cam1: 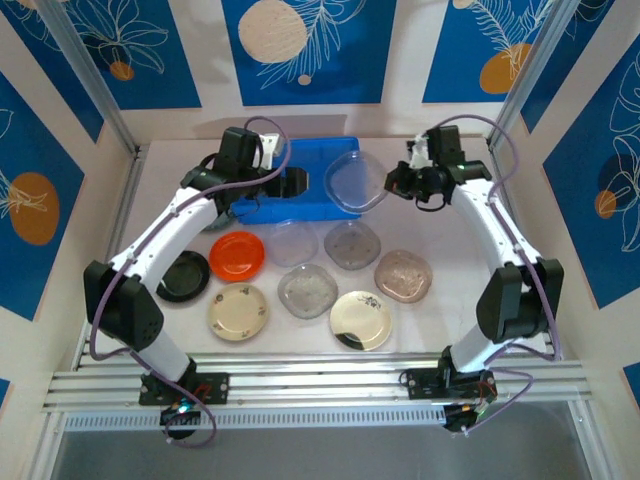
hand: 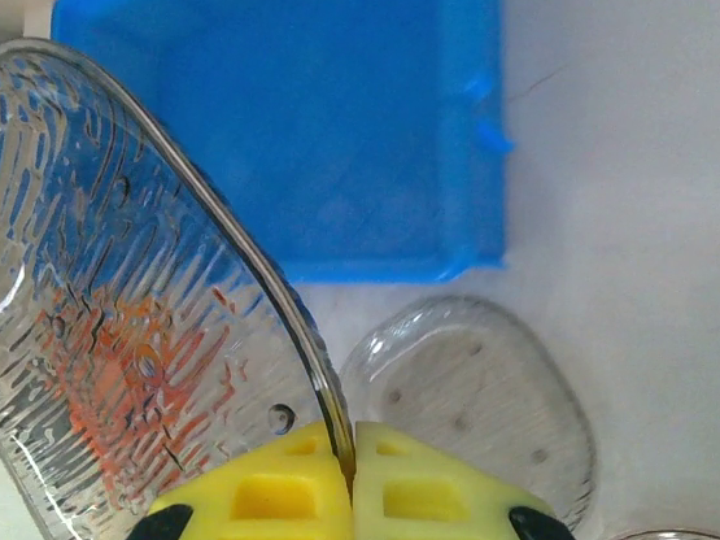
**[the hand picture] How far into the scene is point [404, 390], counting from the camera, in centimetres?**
It's 32.1 cm away.

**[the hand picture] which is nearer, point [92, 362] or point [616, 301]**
That would be point [92, 362].

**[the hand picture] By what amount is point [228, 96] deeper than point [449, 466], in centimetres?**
Just about 34.6 cm.

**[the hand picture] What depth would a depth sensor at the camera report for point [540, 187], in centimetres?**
Point [540, 187] sits about 28.2 cm away.

